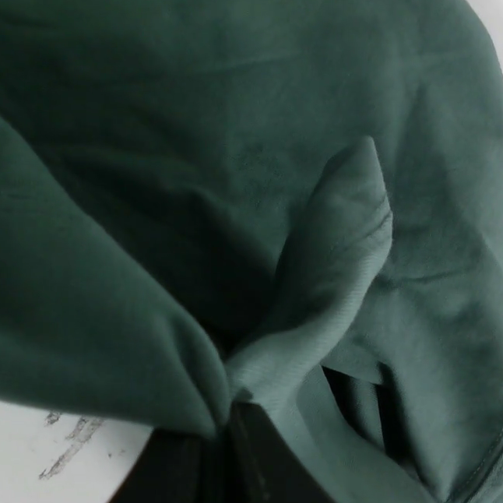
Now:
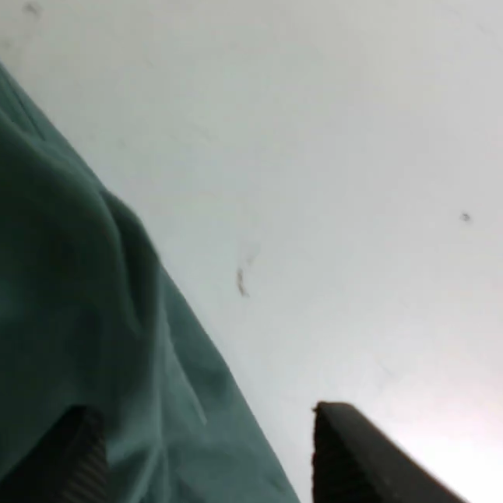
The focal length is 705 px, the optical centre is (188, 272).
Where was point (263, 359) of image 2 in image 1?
out of view
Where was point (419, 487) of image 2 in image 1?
on the gripper
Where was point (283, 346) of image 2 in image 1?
out of view
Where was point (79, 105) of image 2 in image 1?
out of view
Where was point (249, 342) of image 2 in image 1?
out of view
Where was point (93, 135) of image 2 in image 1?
out of view
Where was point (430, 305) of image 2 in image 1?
out of view
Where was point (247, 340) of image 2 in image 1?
out of view
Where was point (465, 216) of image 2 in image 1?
out of view
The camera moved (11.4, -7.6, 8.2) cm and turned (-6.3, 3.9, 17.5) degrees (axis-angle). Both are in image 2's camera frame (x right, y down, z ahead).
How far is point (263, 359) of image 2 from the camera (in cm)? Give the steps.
In image 1: out of view, so can't triangulate
Depth by eye: about 21.7 cm
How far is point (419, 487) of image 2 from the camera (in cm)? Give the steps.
In image 1: it moves with the camera, so can't triangulate
Depth by eye: about 8.7 cm
